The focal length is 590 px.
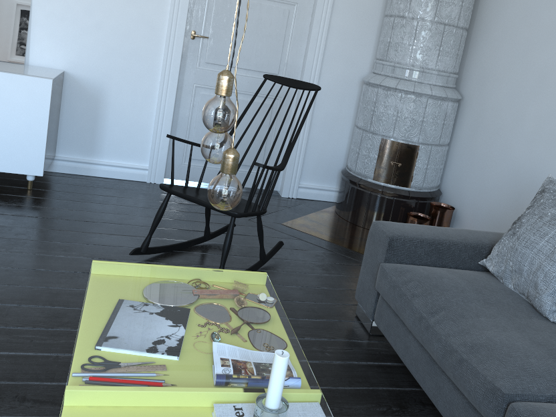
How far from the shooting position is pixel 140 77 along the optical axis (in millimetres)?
4179

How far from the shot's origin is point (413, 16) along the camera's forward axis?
3.88 metres

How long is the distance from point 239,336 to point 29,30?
7.79 meters

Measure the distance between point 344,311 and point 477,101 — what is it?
6.45ft

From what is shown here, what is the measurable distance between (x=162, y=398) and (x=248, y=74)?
723 cm

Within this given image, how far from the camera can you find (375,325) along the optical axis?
110 inches

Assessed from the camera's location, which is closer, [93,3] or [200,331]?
[93,3]

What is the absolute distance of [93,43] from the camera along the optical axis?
13.3 ft

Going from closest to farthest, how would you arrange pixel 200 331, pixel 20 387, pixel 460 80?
pixel 20 387, pixel 460 80, pixel 200 331

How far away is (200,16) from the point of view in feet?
13.7

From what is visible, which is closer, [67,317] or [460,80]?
[67,317]

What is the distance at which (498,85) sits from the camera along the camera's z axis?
3789 mm

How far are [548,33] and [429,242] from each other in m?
1.66

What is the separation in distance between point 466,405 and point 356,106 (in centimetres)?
303

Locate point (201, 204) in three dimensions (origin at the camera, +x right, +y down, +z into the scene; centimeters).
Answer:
(-37, -2, 286)

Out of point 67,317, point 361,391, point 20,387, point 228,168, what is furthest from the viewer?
point 67,317

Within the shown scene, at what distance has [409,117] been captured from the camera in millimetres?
3992

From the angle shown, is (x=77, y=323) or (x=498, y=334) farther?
(x=77, y=323)

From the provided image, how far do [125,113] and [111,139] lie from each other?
215 millimetres

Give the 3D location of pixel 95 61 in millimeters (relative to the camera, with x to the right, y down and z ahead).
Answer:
(-1278, -1028, 4081)

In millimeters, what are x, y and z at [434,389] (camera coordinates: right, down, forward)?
(548, 628, 2113)

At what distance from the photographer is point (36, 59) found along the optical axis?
3.99 meters

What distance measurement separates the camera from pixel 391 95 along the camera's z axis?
4.00 m
